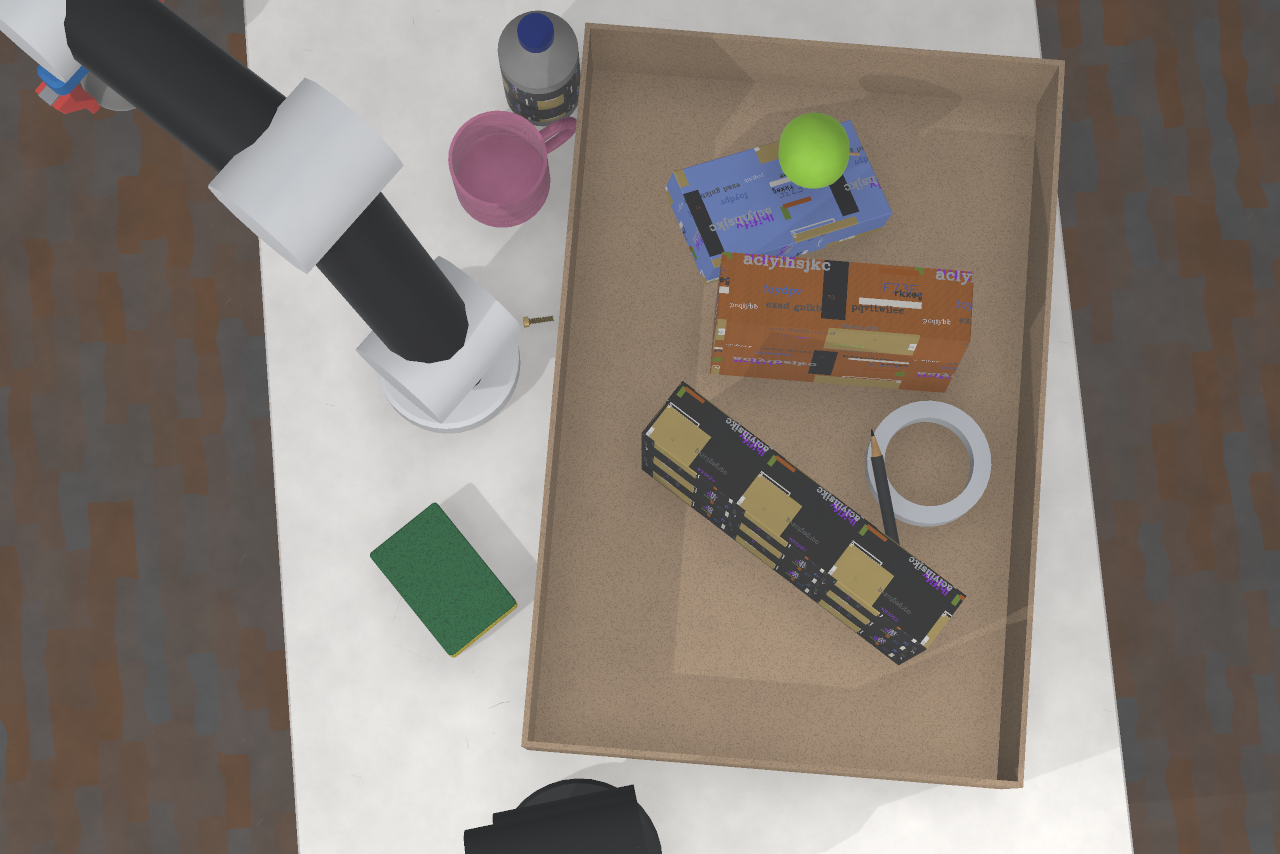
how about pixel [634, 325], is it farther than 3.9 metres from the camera No
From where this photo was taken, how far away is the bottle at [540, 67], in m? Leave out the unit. 2.04
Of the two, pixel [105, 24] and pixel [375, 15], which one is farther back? pixel [375, 15]
